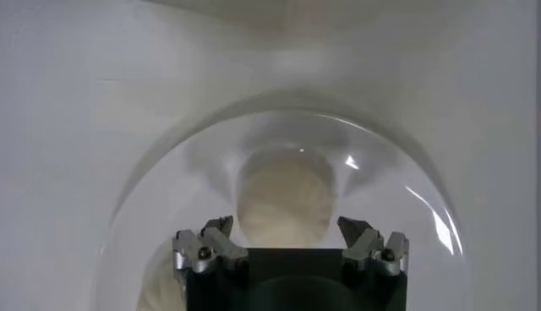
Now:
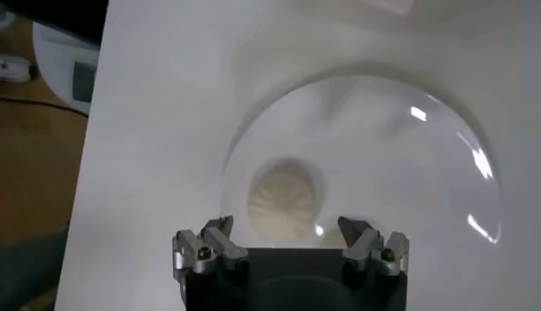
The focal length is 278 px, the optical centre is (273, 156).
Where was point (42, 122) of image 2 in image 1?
out of view
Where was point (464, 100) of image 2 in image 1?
[403, 118]
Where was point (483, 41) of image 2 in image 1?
[410, 46]
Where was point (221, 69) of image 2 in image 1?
[81, 125]
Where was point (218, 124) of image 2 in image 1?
[87, 202]
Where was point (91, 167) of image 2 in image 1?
out of view
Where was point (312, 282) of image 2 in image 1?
on the gripper
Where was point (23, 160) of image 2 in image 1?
out of view
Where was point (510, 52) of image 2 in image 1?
[442, 55]
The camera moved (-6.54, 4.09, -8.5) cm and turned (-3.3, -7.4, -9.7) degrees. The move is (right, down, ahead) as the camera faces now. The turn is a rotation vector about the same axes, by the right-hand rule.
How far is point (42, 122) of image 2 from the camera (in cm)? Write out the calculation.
Same point in image 1: out of view, so can't triangulate
Estimated depth ~ 115.8 cm
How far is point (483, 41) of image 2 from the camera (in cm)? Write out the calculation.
Same point in image 1: (410, 46)
Lens distortion: small
With the camera's turn undone = (410, 46) rotated by (3.3, 7.4, 9.7) degrees = (482, 48)
Parallax in y = 48 - 41 = 7 px, too small to triangulate
Estimated depth ~ 32.5 cm
